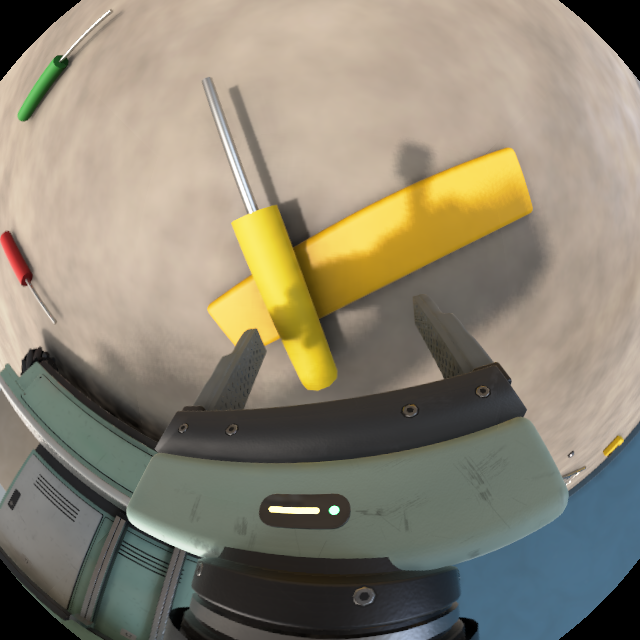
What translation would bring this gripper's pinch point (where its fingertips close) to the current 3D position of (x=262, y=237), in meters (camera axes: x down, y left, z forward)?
(-0.052, 0.044, -0.018)

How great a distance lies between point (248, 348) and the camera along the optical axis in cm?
13.7

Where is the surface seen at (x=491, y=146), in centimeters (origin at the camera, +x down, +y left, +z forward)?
(-13.9, -13.8, 12.2)

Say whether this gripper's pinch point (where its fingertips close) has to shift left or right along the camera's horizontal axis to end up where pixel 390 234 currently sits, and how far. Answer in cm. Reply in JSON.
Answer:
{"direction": "right", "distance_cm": 4.0}

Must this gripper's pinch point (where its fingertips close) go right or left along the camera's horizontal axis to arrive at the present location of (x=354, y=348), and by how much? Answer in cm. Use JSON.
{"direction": "right", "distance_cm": 2.2}

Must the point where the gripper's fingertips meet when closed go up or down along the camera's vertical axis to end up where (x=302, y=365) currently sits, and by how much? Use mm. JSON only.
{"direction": "down", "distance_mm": 30}

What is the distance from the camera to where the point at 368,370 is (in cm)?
22.9

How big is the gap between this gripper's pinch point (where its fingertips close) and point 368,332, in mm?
66

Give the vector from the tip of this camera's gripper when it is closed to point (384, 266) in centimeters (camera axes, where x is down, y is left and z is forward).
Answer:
(-4.3, -3.7, 1.6)

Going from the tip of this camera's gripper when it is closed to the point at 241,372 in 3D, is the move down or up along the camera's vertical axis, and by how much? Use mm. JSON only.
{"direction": "down", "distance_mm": 25}

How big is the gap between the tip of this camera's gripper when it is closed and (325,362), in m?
0.040

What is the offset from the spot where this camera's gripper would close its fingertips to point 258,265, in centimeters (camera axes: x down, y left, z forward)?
(-3.7, 4.8, -1.0)

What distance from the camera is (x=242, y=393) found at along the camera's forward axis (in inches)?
4.73

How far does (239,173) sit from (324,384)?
0.163 metres

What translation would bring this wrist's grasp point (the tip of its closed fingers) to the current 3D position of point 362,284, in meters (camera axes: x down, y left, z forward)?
(-0.030, -0.022, 0.023)

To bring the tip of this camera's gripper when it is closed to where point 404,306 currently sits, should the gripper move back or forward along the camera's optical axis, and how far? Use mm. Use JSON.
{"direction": "forward", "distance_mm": 42}

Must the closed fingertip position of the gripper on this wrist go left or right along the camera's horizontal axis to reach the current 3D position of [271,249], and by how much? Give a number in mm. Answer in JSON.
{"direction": "left", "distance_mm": 39}

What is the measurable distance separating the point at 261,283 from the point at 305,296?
0.030 metres

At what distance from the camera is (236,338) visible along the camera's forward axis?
0.206 meters

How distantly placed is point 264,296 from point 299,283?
24 millimetres
